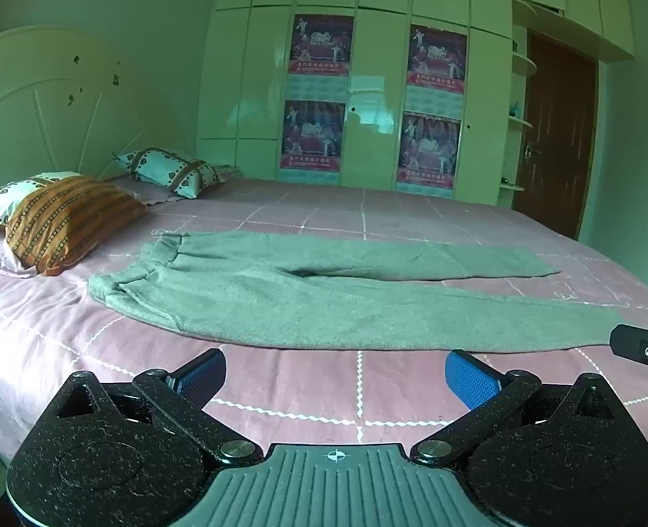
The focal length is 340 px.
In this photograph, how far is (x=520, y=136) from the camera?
2274mm

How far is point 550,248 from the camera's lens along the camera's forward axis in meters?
0.81

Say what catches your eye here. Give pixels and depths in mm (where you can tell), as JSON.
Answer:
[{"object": "brown door", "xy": [557, 136], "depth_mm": 2248}, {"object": "pink checked bed sheet", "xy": [292, 392], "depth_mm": 280}, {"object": "white headboard", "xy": [45, 105]}]

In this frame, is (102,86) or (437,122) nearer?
(102,86)

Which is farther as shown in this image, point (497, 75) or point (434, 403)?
point (497, 75)

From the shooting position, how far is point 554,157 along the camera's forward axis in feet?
7.61

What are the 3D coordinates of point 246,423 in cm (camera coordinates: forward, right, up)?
(23.8, -6.2, -12.5)

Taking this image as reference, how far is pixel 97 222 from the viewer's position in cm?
60.2

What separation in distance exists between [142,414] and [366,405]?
0.22m

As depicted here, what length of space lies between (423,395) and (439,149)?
2014mm

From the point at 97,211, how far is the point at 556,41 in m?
3.39

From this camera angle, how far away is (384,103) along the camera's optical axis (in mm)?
1914

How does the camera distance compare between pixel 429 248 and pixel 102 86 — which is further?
pixel 102 86

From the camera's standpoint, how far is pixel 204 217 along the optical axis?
835 millimetres

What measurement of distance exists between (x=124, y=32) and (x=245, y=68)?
0.97m

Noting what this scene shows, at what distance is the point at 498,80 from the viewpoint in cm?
176.6

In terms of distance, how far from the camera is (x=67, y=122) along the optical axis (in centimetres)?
85.8

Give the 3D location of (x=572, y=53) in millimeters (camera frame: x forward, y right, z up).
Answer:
(1930, 2194, 1919)
